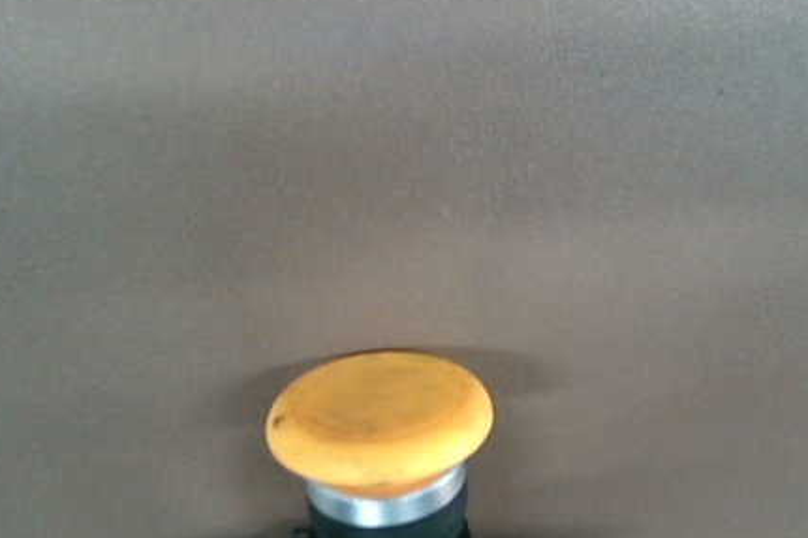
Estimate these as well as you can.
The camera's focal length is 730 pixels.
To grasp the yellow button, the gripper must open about 3.8 cm.
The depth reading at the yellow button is 12.2 cm.
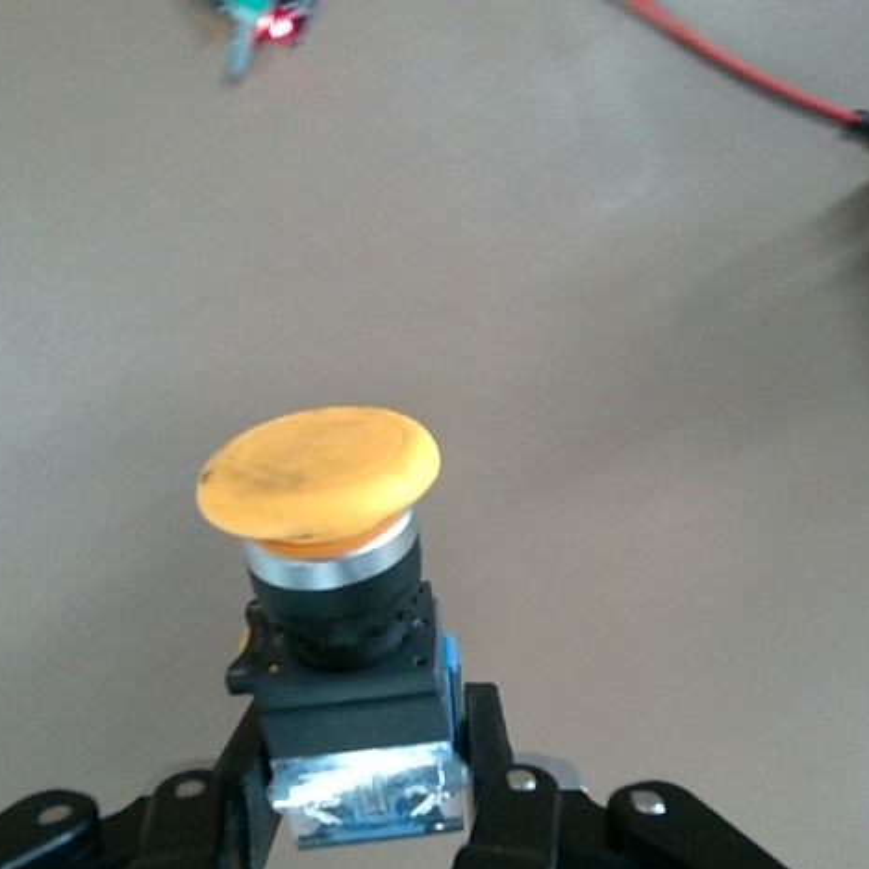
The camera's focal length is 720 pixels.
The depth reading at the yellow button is 10.7 cm.
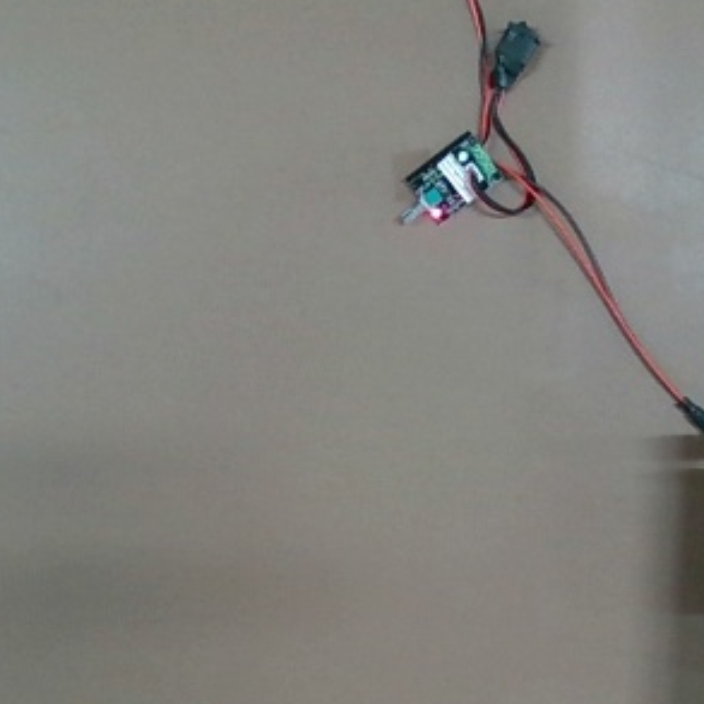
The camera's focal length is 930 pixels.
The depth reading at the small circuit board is 56.8 cm.
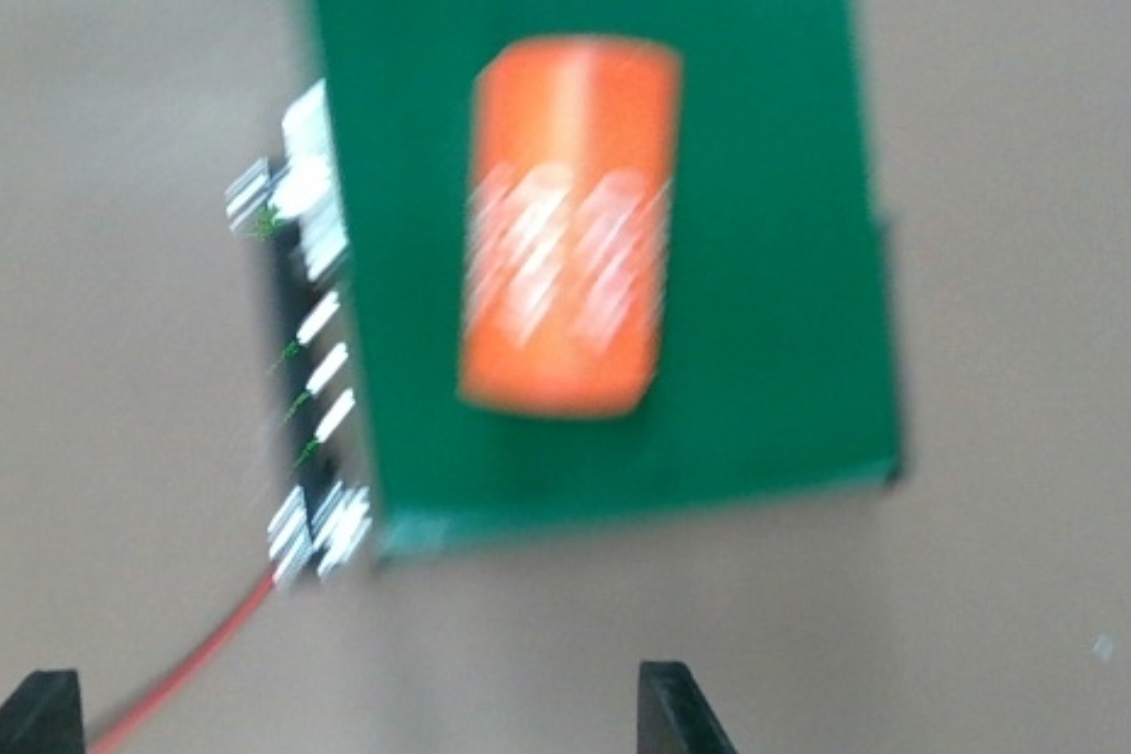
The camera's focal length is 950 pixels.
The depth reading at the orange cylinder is 23.2 cm.
